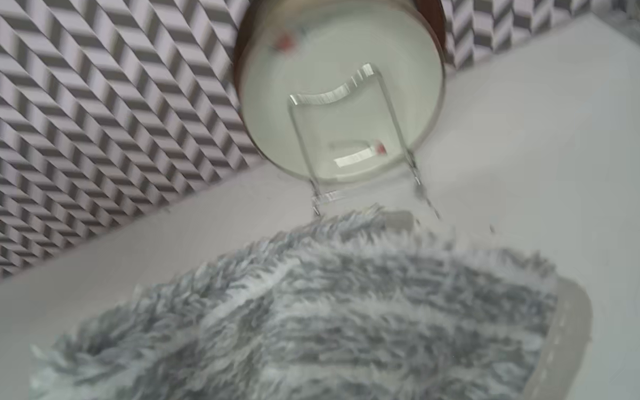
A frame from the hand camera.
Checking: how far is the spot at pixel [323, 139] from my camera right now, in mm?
Relative to the camera, the spot at pixel [323, 139] sits at a depth of 360 millimetres.
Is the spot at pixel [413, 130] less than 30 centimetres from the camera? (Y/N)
N
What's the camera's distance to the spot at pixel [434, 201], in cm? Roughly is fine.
The spot at pixel [434, 201] has a depth from the camera of 38 centimetres.
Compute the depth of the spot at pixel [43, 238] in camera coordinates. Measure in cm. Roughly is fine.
The depth of the spot at pixel [43, 238] is 54 centimetres.
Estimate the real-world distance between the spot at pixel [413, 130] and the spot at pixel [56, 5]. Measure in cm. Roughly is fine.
Measured in 3D, the distance from the spot at pixel [413, 130] to the spot at pixel [56, 5] is 39 centimetres.
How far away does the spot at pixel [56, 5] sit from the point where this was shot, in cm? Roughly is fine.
The spot at pixel [56, 5] has a depth from the camera of 37 centimetres.
